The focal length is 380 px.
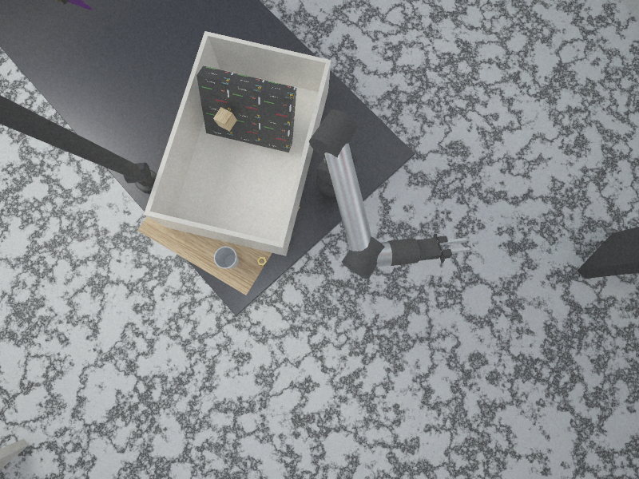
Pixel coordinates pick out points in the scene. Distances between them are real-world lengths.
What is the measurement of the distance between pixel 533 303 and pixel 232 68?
1.86 meters

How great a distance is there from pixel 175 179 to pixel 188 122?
0.18m

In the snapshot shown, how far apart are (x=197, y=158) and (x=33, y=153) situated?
1.46 metres

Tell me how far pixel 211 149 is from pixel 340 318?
1117 millimetres

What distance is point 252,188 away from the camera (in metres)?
1.26

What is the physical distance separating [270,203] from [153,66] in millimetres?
650

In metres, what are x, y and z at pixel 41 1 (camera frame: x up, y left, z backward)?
(0.858, 0.999, -1.366)

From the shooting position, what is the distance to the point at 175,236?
122.5 cm

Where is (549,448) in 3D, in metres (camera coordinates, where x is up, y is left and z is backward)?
(-1.047, -1.155, -1.902)

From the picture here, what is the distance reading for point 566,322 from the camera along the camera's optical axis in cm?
201.7

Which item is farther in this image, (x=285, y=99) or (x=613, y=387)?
(x=613, y=387)

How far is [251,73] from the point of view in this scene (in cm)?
131.4

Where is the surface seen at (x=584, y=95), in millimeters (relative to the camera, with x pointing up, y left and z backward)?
(859, -1578, -2262)

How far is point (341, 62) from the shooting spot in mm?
2257

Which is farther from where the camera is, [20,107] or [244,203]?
[244,203]

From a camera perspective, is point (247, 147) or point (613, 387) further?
point (613, 387)

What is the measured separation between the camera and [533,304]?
2029 millimetres

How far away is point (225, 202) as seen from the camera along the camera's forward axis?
1247mm

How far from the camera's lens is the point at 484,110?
7.303 feet

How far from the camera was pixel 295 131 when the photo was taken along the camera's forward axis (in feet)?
4.26

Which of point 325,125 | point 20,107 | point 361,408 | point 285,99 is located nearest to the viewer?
point 20,107

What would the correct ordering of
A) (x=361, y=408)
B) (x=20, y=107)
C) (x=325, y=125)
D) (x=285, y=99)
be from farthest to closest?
1. (x=361, y=408)
2. (x=285, y=99)
3. (x=325, y=125)
4. (x=20, y=107)

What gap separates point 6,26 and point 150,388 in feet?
5.32
